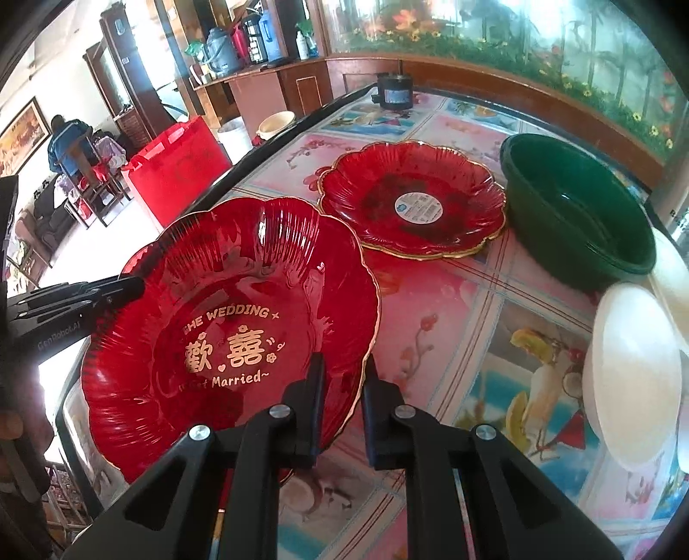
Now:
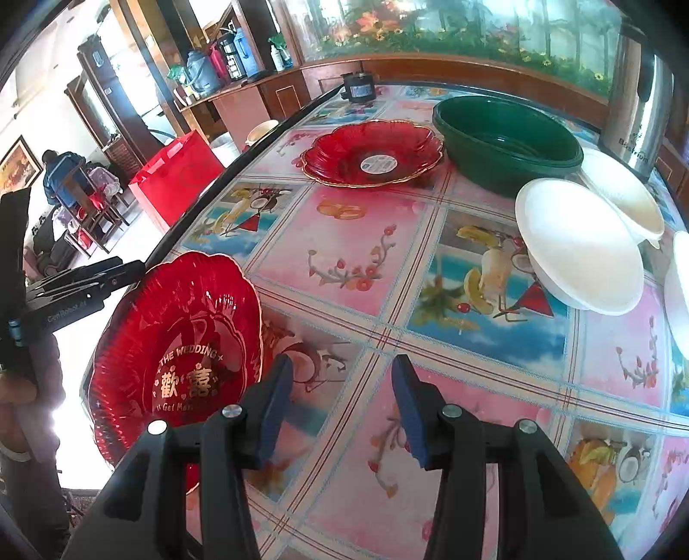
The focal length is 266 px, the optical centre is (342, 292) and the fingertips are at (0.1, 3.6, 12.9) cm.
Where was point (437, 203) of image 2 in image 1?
[491, 286]
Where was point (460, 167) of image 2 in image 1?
[520, 232]
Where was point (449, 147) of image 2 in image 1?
[512, 203]
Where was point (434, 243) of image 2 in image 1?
[481, 351]
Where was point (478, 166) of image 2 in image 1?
[545, 241]
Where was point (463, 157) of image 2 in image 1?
[528, 222]
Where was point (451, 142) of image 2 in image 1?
[516, 197]
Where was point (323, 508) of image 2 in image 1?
out of view
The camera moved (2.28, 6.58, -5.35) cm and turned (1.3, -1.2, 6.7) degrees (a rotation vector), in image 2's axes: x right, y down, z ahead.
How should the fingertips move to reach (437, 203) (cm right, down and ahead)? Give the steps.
Same point in image 1: (491, 286)
Lens distortion: too large to triangulate
Estimated depth ≈ 23.3 cm
Right of the camera ≈ 9.1 cm
Down from the camera ≈ -8.5 cm
Offset = (right, down, depth) - fingertips = (9.1, -8.5, 23.3) - (0.1, 3.6, 12.9) = (9.0, -12.1, 10.4) cm
If I closed now, would that point be between the fingertips? no
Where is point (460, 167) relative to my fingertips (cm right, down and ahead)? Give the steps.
Same point in image 1: (520, 232)
Lens distortion: too large to triangulate
Estimated depth ≈ 23.6 cm
Right of the camera ≈ 12.3 cm
Down from the camera ≈ -13.0 cm
Offset = (right, down, depth) - fingertips = (12.3, -13.0, 23.6) - (0.1, 3.6, 12.9) = (12.2, -16.6, 10.7) cm
If I closed now, would that point be between the fingertips? no
